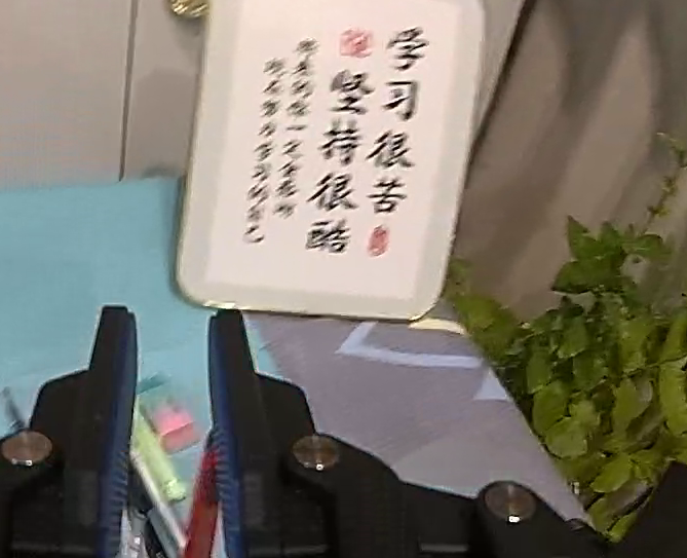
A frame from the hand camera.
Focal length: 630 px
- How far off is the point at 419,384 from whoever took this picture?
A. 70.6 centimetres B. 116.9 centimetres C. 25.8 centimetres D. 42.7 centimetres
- D
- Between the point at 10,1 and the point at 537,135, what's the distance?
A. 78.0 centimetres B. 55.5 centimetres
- A
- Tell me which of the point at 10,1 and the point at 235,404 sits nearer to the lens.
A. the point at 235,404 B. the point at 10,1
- A
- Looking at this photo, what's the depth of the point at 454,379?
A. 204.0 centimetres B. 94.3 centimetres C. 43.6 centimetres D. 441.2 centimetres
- C
